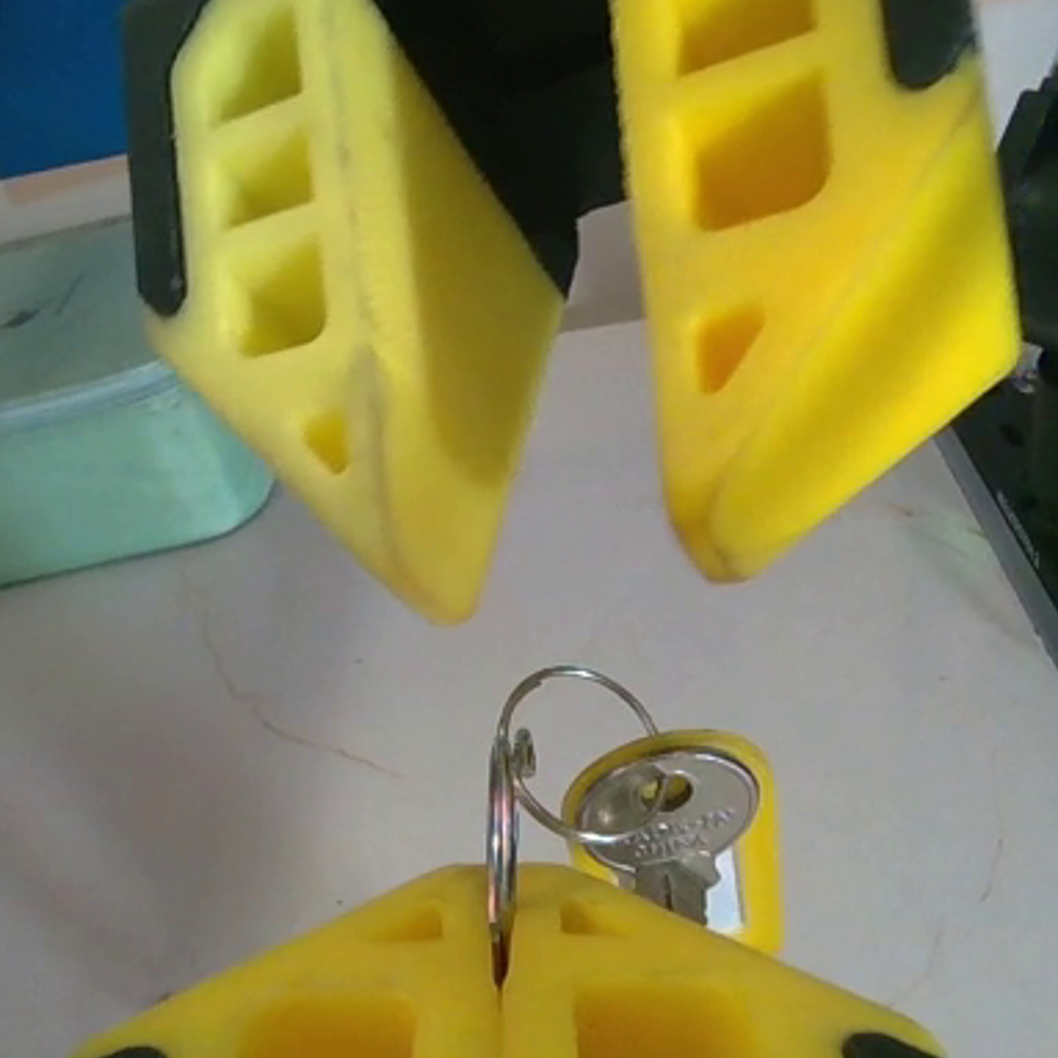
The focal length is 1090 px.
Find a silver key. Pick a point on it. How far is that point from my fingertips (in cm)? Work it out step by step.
Where the fingertips would meet: at (505, 927), depth: about 9.4 cm
Silver key: at (711, 794), depth: about 10.2 cm
Forward = object depth - fingertip depth = 10.2 - 9.4 = 0.8 cm
Right of the fingertips: about 1.9 cm
Down from the fingertips: about -1.0 cm
Distance = sqrt(forward^2 + right^2 + down^2) = sqrt(0.8^2 + 1.9^2 + (-1.0)^2) = 2.3 cm
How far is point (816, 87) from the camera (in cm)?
7.8
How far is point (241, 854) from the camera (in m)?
0.347
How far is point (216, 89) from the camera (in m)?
0.104
